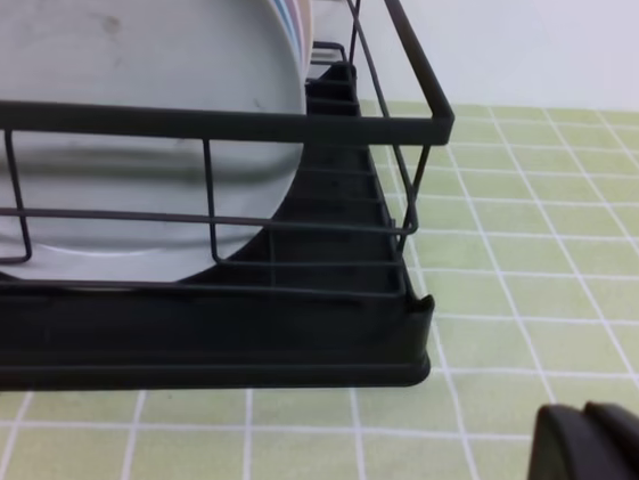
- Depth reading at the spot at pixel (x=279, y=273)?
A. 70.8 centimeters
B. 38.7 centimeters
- B
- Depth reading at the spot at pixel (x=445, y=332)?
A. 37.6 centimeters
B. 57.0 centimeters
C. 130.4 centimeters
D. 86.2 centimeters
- A
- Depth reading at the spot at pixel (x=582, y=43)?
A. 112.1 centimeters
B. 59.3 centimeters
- B
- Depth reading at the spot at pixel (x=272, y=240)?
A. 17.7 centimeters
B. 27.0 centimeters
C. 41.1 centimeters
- C
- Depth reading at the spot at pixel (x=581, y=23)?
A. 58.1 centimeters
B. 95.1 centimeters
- A
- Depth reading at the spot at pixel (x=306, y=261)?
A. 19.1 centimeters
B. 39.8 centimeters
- B
